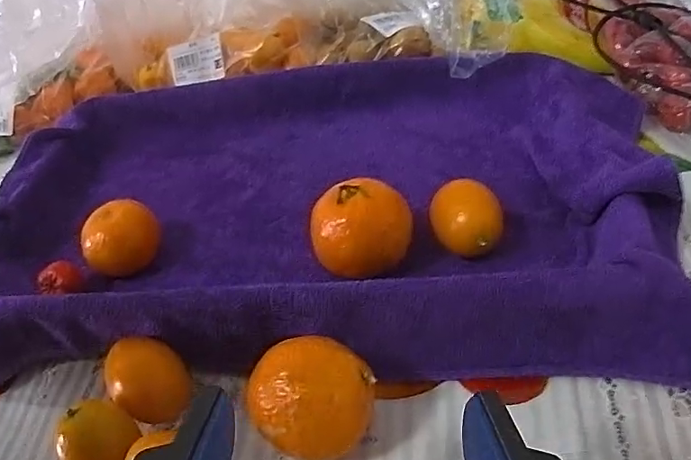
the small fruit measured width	33 mm
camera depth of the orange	227 mm
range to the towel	338 mm
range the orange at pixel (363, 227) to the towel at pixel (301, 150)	129 mm
